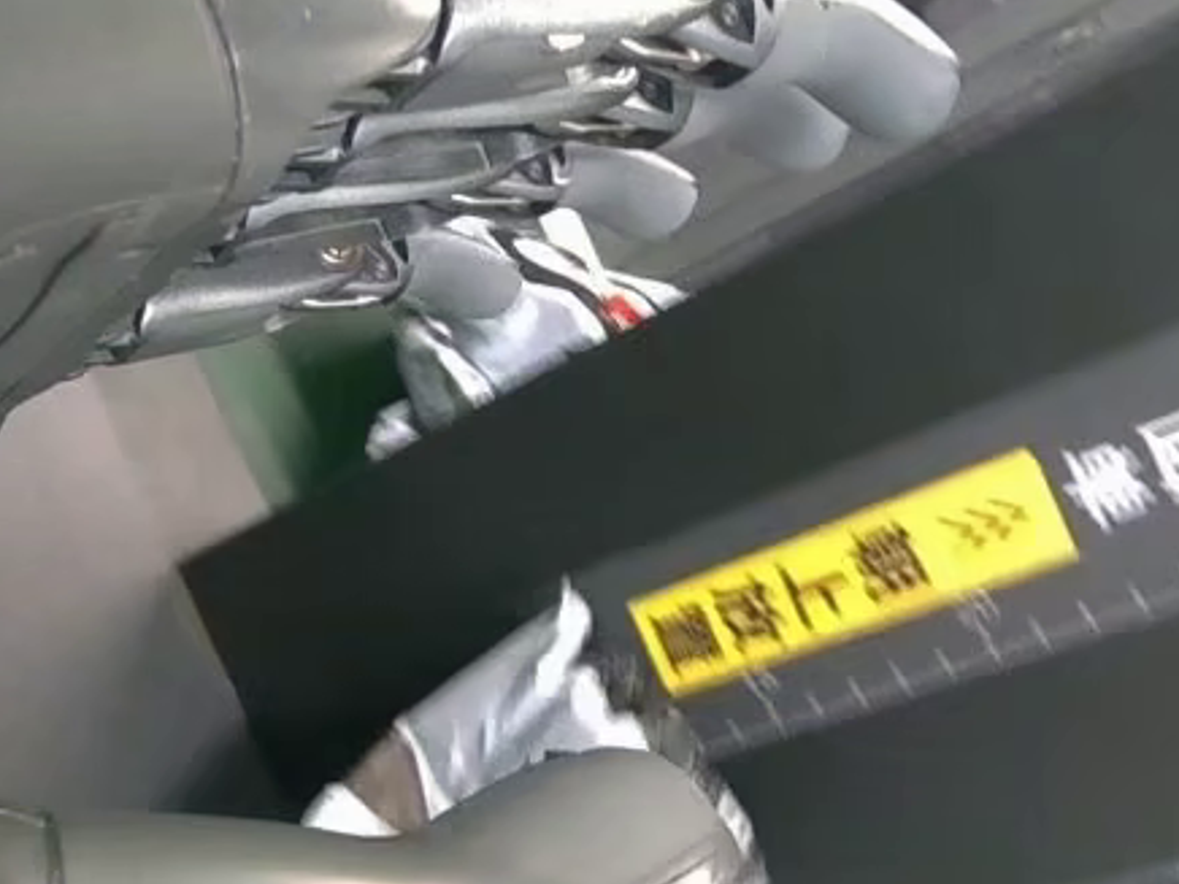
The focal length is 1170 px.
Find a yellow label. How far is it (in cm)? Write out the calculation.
Pixel: (964, 536)
Endpoints: (649, 653), (1057, 502)
Size in pixels = sqrt((1057 - 649)^2 + (653 - 502)^2) = 435 px
Physical size ≈ 9.7 cm
Distance = focal length * physical size / size in pixels = 1170 * 9.7 / 435 = 26.1 cm
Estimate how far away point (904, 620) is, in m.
0.250
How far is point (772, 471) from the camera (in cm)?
25.6
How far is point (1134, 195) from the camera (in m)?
0.217
